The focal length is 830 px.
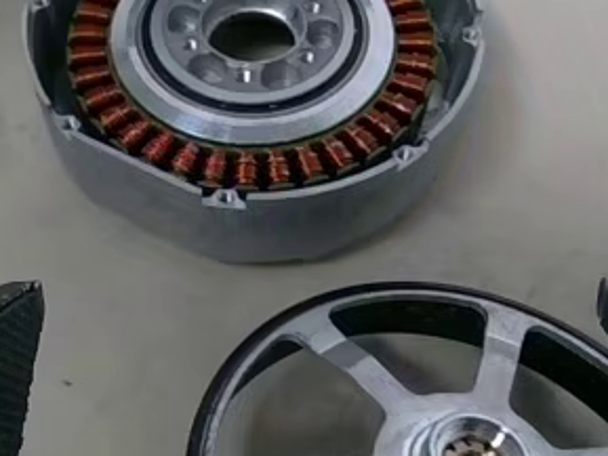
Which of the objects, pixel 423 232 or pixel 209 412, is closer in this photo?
pixel 209 412

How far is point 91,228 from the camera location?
0.576ft

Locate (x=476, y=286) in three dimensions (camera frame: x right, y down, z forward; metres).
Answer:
(0.035, 0.012, 0.174)

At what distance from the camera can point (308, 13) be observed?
0.179 metres

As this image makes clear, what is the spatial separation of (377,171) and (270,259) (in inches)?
1.21

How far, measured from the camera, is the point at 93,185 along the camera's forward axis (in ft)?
0.563

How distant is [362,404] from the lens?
0.159 meters

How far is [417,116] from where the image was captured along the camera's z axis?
17.1 centimetres

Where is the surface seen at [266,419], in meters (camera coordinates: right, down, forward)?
(-0.007, 0.036, 0.156)

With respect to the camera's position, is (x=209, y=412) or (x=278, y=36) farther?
(x=278, y=36)

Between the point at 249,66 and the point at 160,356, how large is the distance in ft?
0.201

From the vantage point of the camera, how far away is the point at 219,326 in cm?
16.6

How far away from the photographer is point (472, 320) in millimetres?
158

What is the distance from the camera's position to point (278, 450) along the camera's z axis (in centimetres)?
15.3

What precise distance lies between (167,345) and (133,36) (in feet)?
0.214

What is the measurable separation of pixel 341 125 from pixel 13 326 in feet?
0.306

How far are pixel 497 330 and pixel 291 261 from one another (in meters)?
0.045

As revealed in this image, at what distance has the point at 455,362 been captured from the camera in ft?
0.540

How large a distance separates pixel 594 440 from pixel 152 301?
0.287ft

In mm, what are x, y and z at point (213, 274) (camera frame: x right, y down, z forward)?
(-19, 10, 172)
